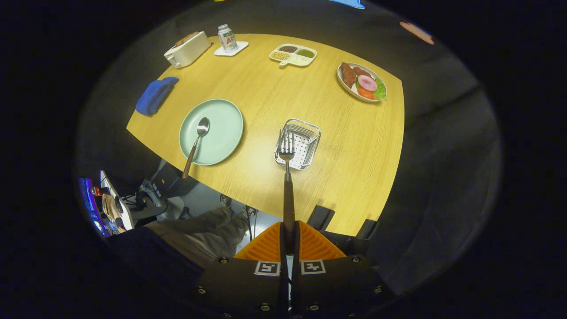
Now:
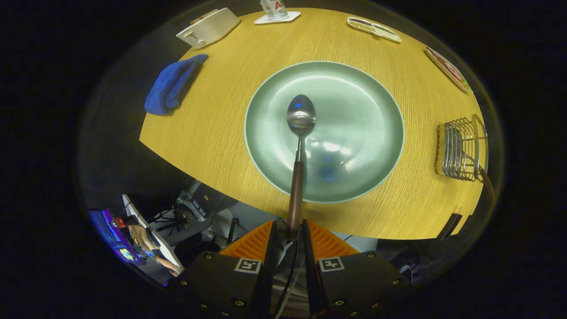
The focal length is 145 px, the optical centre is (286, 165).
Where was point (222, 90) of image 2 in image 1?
[178, 108]
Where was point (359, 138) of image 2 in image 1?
[223, 138]
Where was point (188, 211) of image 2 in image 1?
[147, 197]
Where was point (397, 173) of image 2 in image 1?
[242, 158]
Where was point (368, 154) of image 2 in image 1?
[225, 146]
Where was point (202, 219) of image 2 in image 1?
[158, 204]
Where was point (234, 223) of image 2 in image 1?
[185, 211]
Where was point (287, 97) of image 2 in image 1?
[200, 117]
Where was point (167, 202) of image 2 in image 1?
[133, 185]
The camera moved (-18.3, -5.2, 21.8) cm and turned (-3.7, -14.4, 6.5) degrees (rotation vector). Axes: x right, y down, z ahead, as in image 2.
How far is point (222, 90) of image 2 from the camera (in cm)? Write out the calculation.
Same point in image 1: (178, 108)
Lens distortion: too large to triangulate
Depth ≈ 23.2 cm
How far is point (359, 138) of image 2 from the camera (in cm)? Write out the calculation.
Same point in image 1: (223, 138)
Lens distortion: too large to triangulate
Depth ≈ 17.4 cm
